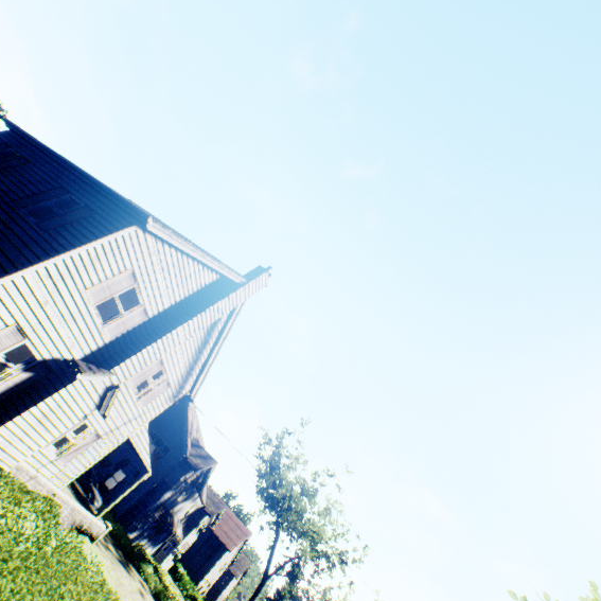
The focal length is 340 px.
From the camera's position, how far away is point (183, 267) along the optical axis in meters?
13.1

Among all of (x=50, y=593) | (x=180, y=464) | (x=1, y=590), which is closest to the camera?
(x=1, y=590)

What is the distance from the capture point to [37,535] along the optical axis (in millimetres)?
11459

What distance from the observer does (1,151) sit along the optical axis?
523 inches

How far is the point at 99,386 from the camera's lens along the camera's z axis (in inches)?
466

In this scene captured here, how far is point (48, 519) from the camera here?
1240cm

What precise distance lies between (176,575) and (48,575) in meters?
42.3

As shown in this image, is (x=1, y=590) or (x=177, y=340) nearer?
(x=1, y=590)

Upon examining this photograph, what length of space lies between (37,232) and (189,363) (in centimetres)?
875

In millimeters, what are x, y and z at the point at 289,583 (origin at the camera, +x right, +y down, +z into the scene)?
(-1162, 29079, 33944)

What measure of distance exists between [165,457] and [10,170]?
82.3ft

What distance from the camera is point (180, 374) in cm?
1648

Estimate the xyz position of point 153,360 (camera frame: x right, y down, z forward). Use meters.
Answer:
(-5.99, 2.47, 13.45)

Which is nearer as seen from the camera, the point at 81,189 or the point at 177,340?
the point at 81,189

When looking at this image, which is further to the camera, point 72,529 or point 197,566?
point 197,566

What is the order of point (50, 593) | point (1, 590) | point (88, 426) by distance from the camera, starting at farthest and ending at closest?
point (88, 426)
point (50, 593)
point (1, 590)

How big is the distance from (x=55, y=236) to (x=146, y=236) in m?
2.49

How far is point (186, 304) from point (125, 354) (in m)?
3.07

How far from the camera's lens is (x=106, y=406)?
41.0 ft

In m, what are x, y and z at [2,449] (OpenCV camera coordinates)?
(-9.23, 4.63, 10.04)

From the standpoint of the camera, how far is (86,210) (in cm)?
1085

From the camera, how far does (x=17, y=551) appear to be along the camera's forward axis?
9.74 meters

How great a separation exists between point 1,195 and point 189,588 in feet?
164
